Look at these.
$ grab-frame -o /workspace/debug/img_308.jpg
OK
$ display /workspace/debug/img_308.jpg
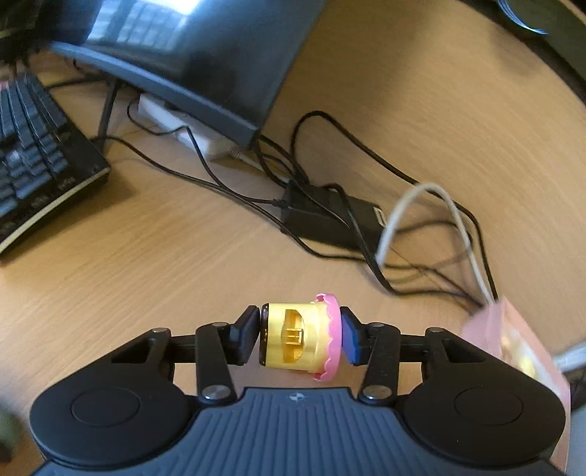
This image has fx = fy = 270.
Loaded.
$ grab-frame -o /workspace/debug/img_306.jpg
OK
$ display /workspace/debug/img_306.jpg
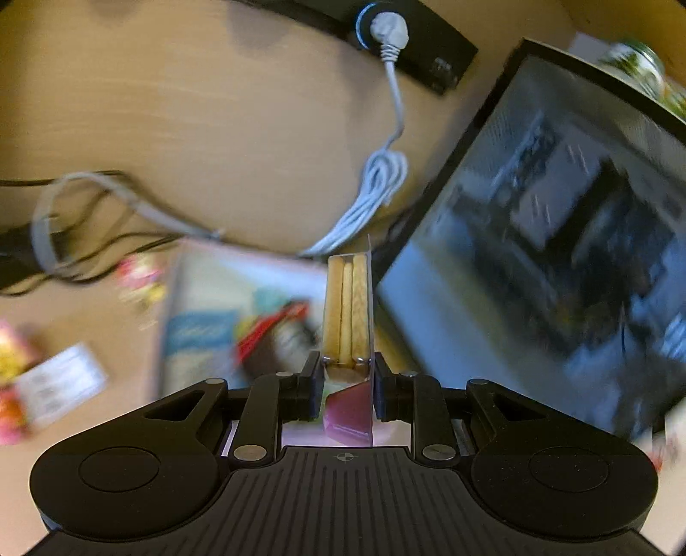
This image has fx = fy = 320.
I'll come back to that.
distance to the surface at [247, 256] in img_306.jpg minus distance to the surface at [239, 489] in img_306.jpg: 0.27 m
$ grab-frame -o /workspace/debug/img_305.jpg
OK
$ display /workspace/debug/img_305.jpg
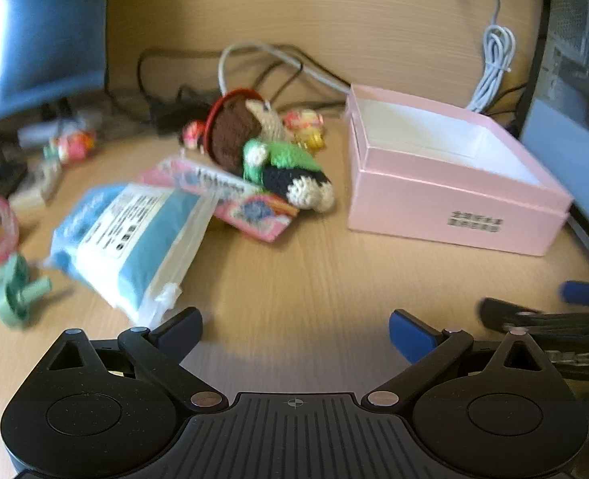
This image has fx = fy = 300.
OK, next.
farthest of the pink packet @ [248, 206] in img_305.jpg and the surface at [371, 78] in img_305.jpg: the surface at [371, 78] in img_305.jpg
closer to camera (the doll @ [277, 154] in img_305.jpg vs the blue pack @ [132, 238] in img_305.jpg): the blue pack
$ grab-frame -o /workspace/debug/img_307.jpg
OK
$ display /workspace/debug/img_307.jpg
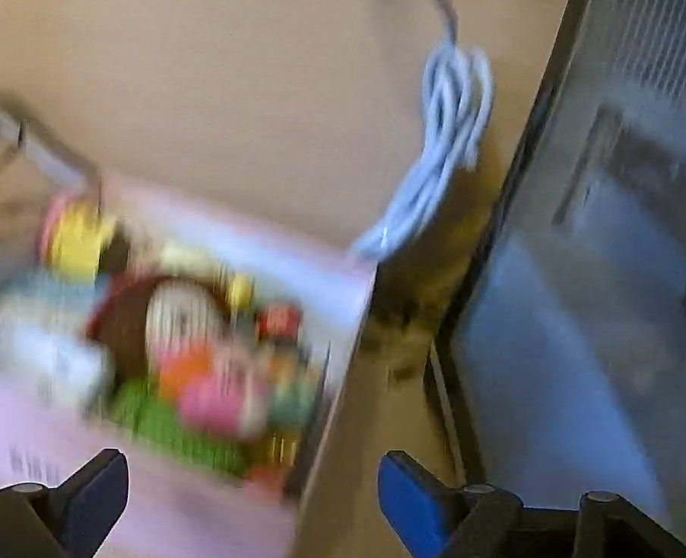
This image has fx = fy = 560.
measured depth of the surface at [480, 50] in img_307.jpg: 0.32 m
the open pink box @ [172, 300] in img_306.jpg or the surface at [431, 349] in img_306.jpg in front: the open pink box @ [172, 300] in img_306.jpg
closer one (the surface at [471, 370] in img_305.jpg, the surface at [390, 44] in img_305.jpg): the surface at [471, 370] in img_305.jpg
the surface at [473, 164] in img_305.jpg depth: 0.32 m
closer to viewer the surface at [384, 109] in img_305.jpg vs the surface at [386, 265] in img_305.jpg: the surface at [386, 265] in img_305.jpg
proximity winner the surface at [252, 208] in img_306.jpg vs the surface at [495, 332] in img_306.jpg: the surface at [495, 332] in img_306.jpg
